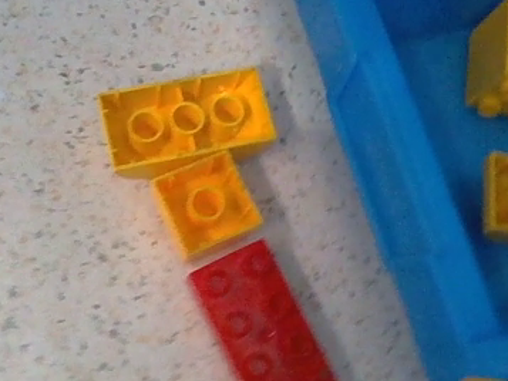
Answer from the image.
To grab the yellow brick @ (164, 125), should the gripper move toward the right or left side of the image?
left
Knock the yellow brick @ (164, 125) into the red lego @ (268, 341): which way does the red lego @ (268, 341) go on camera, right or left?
right
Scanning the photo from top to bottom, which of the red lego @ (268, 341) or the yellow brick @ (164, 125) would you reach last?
the red lego
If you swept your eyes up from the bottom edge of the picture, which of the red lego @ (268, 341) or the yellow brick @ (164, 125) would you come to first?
the red lego
